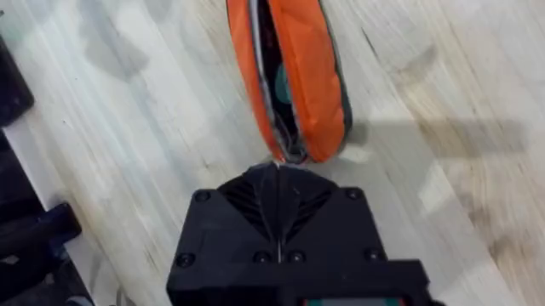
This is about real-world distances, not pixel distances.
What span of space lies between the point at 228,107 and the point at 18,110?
28.1 cm

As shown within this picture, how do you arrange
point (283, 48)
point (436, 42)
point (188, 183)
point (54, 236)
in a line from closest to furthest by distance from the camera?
point (283, 48) < point (436, 42) < point (188, 183) < point (54, 236)

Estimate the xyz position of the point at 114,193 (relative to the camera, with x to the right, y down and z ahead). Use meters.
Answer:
(-0.199, 0.055, 0.382)

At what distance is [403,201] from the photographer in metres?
0.301

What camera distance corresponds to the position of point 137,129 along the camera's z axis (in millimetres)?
365

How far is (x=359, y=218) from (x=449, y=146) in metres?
0.201

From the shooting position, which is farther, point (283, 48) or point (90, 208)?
point (90, 208)

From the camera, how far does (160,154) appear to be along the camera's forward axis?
0.361 meters

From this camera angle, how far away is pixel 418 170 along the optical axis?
11.60 inches

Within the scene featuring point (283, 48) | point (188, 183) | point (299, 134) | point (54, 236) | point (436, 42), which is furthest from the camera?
point (54, 236)

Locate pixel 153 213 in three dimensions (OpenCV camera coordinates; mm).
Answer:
(-146, 78, 372)

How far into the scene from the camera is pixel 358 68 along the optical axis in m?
0.298

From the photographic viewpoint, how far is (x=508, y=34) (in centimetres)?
26.6

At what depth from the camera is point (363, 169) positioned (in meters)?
0.307

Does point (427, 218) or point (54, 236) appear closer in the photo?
point (427, 218)

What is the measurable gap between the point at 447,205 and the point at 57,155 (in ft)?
1.492

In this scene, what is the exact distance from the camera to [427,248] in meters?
0.300

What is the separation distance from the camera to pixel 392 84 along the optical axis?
293 mm

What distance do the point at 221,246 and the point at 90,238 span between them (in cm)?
36.3

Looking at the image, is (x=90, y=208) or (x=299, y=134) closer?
(x=299, y=134)

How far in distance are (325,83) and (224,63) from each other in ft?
0.442

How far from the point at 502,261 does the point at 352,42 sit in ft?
0.809

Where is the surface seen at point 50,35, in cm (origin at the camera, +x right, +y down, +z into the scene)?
(-27.5, -13.9, 37.9)
